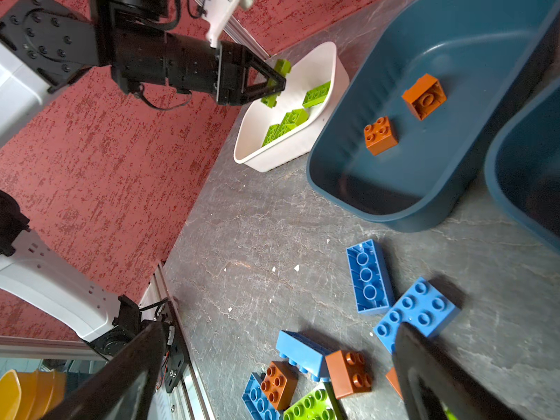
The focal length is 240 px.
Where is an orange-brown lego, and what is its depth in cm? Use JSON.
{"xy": [425, 97], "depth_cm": 26.1}
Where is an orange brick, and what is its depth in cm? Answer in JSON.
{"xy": [278, 387], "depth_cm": 26.4}
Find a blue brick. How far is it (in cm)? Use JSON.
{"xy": [373, 293], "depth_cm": 23.4}
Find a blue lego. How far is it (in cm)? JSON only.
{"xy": [306, 355], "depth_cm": 24.1}
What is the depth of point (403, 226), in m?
0.21
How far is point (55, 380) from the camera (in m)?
0.64
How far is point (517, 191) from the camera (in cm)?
17.7
